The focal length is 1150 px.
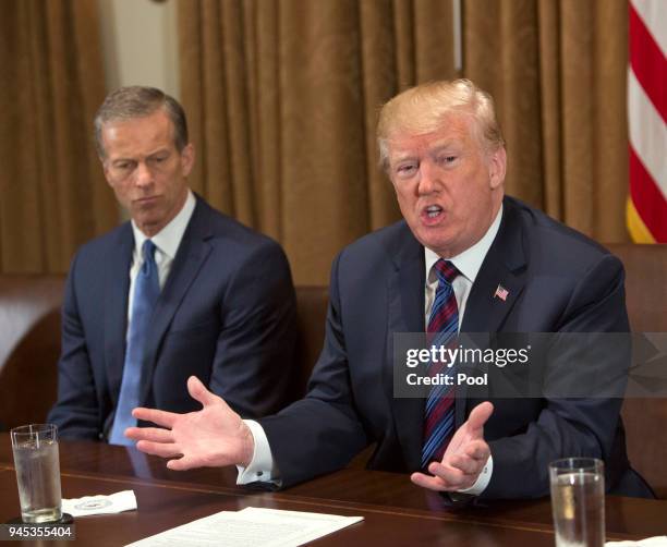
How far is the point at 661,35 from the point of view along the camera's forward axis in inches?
130

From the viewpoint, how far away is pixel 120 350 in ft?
11.5

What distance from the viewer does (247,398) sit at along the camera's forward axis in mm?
3316

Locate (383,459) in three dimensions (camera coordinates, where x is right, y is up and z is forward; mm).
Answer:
(114, -427, 2643)

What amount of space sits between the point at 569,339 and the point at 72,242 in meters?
3.08

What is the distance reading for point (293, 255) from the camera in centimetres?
429

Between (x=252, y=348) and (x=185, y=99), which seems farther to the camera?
(x=185, y=99)

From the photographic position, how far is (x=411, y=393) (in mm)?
2555

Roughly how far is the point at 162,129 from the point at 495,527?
6.72 feet

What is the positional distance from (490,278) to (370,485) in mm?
605

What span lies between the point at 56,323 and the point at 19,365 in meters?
0.20

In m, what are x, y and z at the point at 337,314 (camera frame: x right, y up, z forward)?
(0.01, -0.10, 2.82)

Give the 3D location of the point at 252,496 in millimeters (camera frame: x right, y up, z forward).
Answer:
(-152, -416, 2148)

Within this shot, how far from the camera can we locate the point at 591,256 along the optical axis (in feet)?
8.29

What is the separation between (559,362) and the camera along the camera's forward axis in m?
2.39

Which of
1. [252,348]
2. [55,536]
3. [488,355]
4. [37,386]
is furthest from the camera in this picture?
[37,386]

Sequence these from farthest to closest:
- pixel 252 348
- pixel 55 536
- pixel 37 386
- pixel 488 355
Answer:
1. pixel 37 386
2. pixel 252 348
3. pixel 488 355
4. pixel 55 536

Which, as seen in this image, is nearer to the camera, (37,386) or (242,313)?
(242,313)

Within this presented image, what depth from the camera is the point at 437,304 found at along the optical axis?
258 cm

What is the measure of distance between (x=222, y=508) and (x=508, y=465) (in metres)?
0.52

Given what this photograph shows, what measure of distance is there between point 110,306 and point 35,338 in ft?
1.91

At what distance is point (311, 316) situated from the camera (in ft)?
11.4
